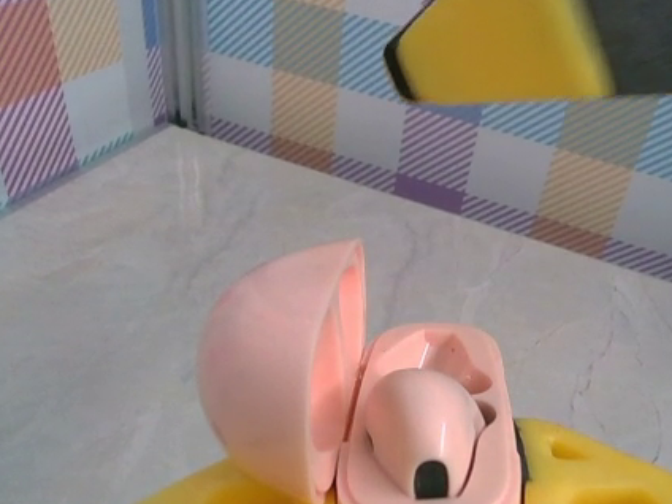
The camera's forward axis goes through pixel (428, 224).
1. Where in 3D space is the pale pink earbud, relative to the camera? Use the camera axes x right, y up, z forward and give the answer in centimeters.
0.0, -2.1, 6.5
2. Give the position of the lid in the camera frame (x right, y up, z forward), in centimeters.
-1.5, -1.1, 6.3
